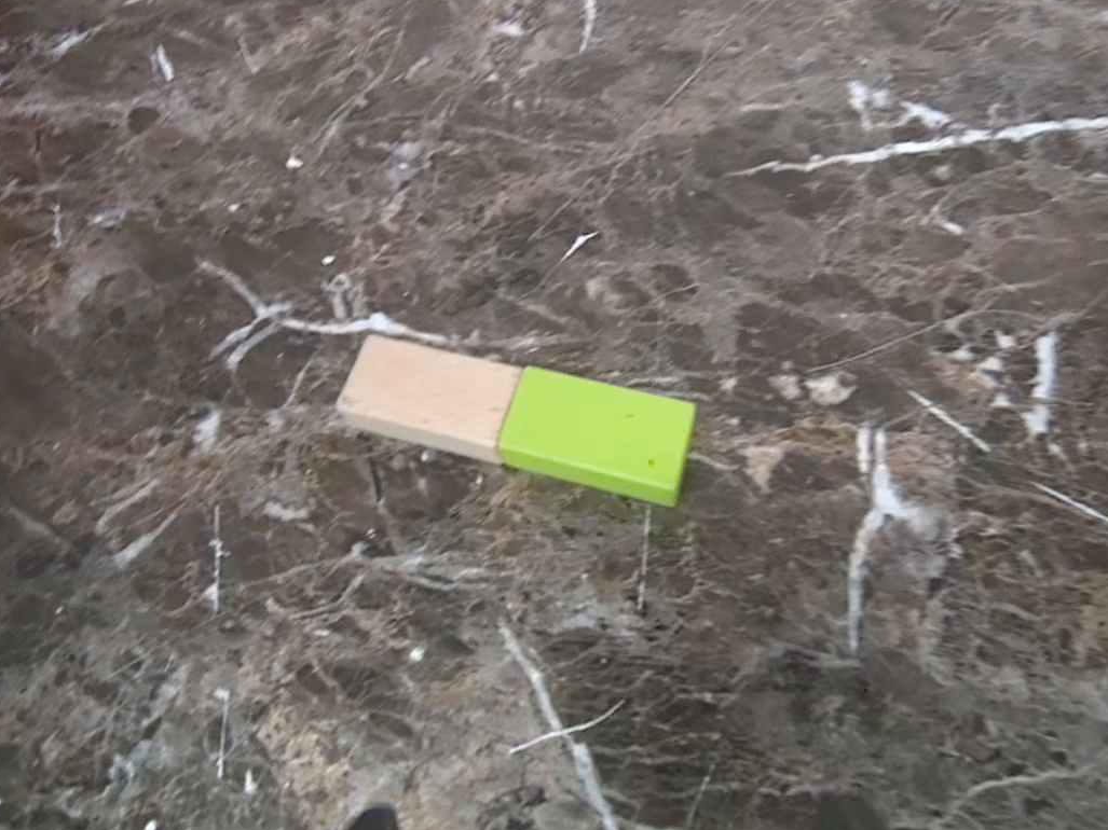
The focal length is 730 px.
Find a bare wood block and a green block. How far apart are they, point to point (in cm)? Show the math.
Bare wood block: at (423, 396), depth ≈ 24.6 cm
Green block: at (603, 437), depth ≈ 23.4 cm
Difference across the image ≈ 6.2 cm
Depth difference = 24.6 - 23.4 = 1.2 cm
Distance = √(difference across the image² + depth difference²) = √(6.2² + 1.2²) = 6.3 cm
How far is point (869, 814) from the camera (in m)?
0.20
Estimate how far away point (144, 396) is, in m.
0.27
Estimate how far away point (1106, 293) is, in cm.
25.9
